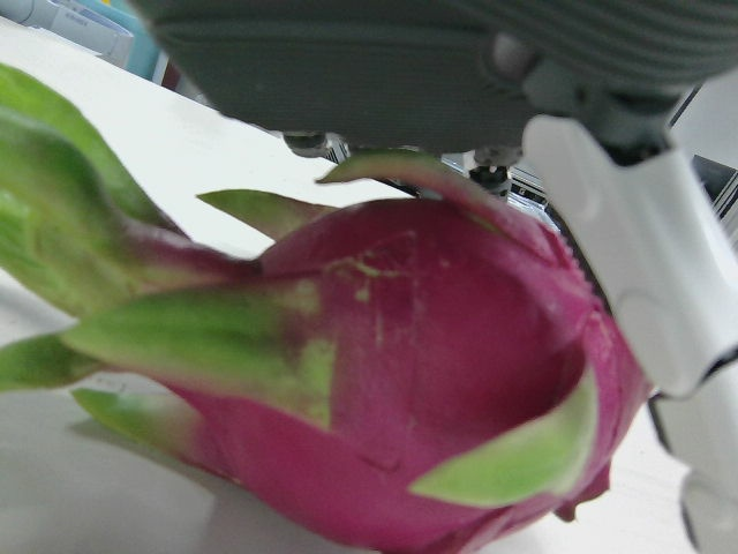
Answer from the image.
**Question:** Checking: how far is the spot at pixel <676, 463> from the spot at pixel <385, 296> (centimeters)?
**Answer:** 28.2 cm

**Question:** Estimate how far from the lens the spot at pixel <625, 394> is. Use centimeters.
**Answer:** 12.4 cm

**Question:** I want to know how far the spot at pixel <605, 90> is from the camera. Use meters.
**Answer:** 0.067 m

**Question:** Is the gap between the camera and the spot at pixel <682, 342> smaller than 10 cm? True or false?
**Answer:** true

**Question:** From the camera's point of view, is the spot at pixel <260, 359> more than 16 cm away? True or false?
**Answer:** false

